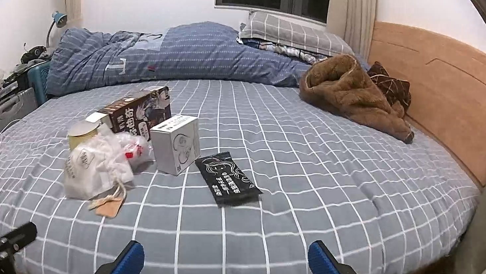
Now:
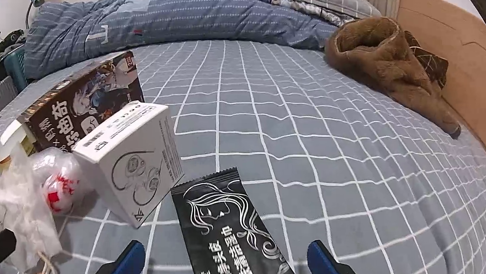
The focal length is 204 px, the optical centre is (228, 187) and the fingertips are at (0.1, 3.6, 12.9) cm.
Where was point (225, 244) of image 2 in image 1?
[223, 178]
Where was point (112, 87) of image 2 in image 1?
[156, 107]
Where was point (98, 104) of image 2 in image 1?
[148, 115]
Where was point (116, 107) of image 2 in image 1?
[157, 119]
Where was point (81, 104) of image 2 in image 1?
[140, 113]
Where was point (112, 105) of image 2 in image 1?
[155, 118]
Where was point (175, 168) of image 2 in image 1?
[197, 150]
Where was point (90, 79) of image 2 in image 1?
[146, 99]
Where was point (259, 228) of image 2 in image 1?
[240, 172]
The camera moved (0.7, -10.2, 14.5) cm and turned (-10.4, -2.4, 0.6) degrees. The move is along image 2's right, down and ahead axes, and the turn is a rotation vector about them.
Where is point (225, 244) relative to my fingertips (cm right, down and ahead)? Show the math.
Match in image 1: (223, 178)
Lens distortion: small
With the camera's turn undone = (223, 178) rotated by (10.4, 2.4, -0.6) degrees = (231, 140)
Disparity in y = 140 - 244 = -104 px
Pixels from centre = 140 - 187 = -47 px
Depth = (focal length * move down - pixels from centre * move ahead) / disparity = (204 * (-10.2) - (-47) * 14.5) / (-104) = (-2080.8 - (-681.5)) / (-104) = -1399.3 / (-104) = 13.5 cm
Right of the camera = (x - centre x) * depth / focal length = (225 - 228) * 13.5 / 204 = -0.2 cm
Down from the camera = (y - centre y) * depth / focal length = (244 - 187) * 13.5 / 204 = 3.8 cm
Offset = (right, down, depth) - fingertips = (-0.2, 3.8, 13.5) - (0.1, 3.6, 12.9) = (-0.3, 0.2, 0.6) cm
If I closed now, would that point be between the fingertips? yes
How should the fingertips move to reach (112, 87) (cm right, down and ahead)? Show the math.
Match in image 1: (156, 107)
Lens distortion: too large to triangulate
Depth ≈ 19.0 cm
Right of the camera ≈ -13.5 cm
Down from the camera ≈ -11.6 cm
Offset = (right, down, depth) - fingertips = (-13.5, -11.6, 19.0) - (0.1, 3.6, 12.9) = (-13.6, -15.2, 6.1) cm
If I closed now, would that point be between the fingertips? no
